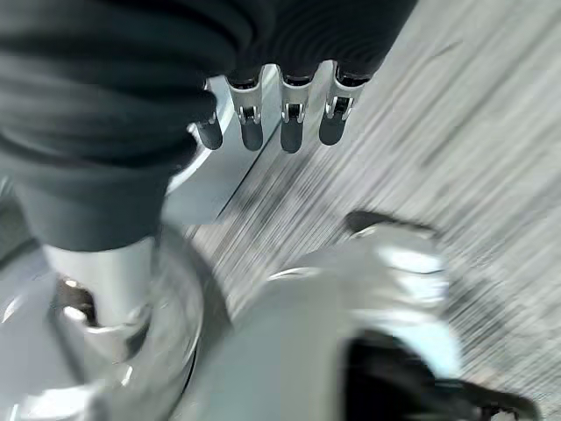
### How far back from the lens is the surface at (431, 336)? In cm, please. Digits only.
21.7

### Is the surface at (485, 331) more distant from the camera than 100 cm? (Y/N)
N

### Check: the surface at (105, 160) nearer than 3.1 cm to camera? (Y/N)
N

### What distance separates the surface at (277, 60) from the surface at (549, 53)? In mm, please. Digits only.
640

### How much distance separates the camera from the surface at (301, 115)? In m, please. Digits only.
0.157

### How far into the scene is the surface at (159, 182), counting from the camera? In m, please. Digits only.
0.060

